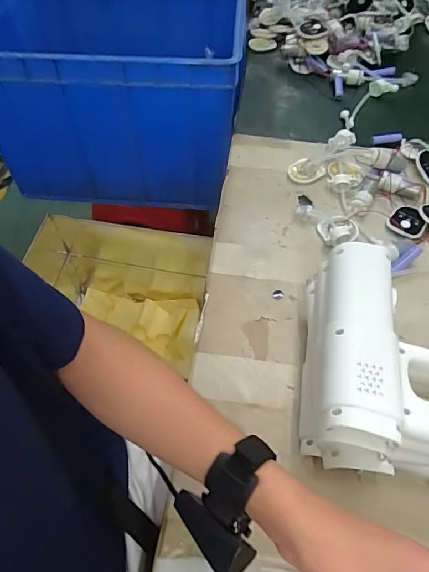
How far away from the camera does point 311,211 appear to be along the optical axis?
1.979 ft

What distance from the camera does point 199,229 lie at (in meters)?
1.008

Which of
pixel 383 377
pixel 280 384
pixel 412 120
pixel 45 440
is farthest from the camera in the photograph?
pixel 412 120

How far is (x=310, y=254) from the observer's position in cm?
57.2

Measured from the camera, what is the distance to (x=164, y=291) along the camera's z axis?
50.66 inches

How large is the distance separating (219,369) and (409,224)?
0.356 metres

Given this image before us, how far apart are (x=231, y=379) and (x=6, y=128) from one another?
69.8 cm

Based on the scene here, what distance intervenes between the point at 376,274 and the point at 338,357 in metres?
0.098

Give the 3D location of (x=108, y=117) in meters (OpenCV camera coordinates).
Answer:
(-0.211, -0.334, 0.788)

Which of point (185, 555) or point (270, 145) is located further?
point (270, 145)

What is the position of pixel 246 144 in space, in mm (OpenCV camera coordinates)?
(55, -248, 709)

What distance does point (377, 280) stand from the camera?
1.346 ft

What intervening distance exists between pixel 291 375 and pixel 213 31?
0.820 m

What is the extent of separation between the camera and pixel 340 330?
390 millimetres

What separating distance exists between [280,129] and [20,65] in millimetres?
481

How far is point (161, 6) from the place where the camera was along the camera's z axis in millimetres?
933

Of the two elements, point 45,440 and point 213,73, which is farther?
point 213,73

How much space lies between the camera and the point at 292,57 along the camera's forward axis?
0.827m

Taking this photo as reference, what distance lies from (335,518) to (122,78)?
71.6cm

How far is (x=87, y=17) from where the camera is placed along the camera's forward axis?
0.949 m

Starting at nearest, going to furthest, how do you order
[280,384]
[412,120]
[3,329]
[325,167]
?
[3,329] → [280,384] → [325,167] → [412,120]

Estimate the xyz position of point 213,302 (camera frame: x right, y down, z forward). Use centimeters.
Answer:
(-0.2, 2.1, 53.8)

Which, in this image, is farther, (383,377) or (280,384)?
(280,384)
